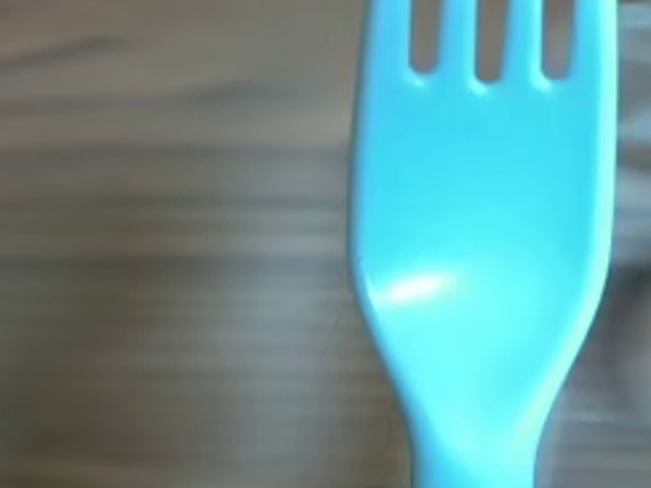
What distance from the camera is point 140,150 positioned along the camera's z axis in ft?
0.841

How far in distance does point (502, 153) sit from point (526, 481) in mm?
36

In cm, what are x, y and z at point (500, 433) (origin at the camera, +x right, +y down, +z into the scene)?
(1.9, 2.0, 9.2)

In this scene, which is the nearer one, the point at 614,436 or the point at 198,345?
the point at 198,345

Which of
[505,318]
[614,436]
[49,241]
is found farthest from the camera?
[614,436]

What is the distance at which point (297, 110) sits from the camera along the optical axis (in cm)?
26.5

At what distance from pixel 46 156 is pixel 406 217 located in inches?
7.01

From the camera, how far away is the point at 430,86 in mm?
98

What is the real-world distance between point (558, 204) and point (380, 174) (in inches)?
0.81

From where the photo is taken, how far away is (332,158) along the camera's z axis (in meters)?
0.266

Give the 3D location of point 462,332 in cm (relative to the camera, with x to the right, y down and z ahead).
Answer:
(1.5, 1.0, 9.4)

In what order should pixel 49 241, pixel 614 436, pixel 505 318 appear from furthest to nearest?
pixel 614 436 → pixel 49 241 → pixel 505 318

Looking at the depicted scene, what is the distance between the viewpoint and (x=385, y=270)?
0.096 meters

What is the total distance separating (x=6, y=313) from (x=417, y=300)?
180 millimetres

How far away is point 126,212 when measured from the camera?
25.5 cm

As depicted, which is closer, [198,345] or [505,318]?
[505,318]

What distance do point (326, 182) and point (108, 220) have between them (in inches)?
2.46

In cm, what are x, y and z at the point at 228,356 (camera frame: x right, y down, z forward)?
(-2.6, 3.2, 25.7)

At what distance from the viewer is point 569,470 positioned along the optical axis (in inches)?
10.75

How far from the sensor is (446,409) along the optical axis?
9.3cm

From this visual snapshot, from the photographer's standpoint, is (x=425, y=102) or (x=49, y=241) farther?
(x=49, y=241)

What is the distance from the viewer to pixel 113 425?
0.823ft
